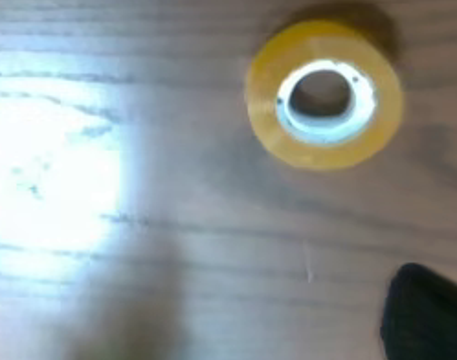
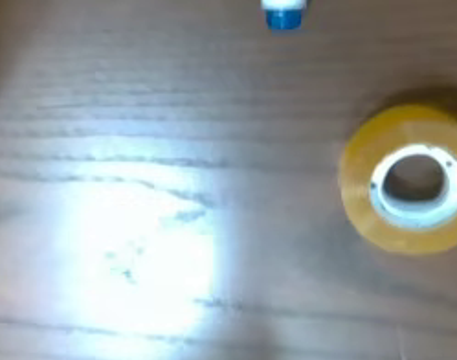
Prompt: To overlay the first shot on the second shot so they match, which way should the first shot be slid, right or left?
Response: Right.

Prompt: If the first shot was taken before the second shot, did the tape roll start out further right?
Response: No.

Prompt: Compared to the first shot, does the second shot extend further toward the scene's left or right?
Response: Left.

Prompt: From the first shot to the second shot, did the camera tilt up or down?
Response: Up.

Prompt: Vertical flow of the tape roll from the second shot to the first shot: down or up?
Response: Up.

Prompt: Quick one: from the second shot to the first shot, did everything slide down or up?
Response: Up.

